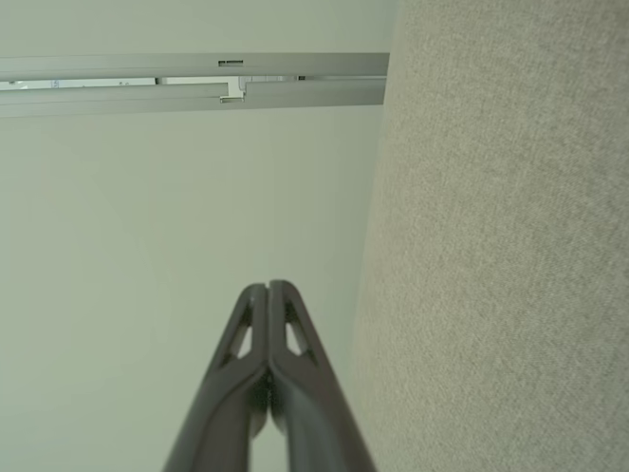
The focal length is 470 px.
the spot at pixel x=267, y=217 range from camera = 0.797 meters
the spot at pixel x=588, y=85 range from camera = 0.172 meters
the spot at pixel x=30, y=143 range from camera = 0.673 meters
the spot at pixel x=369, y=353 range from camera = 0.442 meters
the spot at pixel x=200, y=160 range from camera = 0.733 meters
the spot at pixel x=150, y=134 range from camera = 0.701 meters
